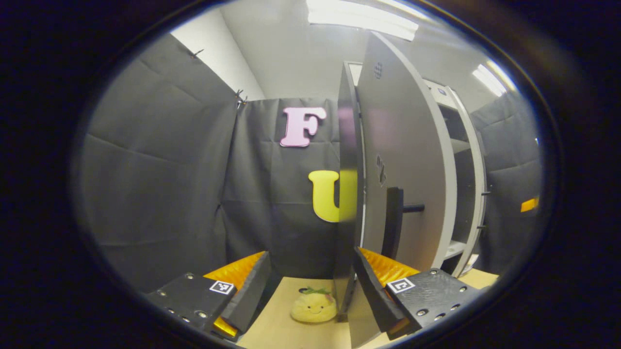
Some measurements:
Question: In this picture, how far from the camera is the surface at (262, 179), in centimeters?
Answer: I'd estimate 92.8 cm.

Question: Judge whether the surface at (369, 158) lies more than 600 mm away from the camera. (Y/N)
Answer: N

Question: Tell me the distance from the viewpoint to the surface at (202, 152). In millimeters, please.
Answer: Estimated at 669 mm.

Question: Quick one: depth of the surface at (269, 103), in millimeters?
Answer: The camera is 1050 mm from the surface at (269, 103).

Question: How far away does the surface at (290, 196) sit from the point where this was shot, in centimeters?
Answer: The surface at (290, 196) sits about 91.0 cm away.

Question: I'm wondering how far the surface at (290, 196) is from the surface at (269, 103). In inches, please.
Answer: Approximately 32.2 in.

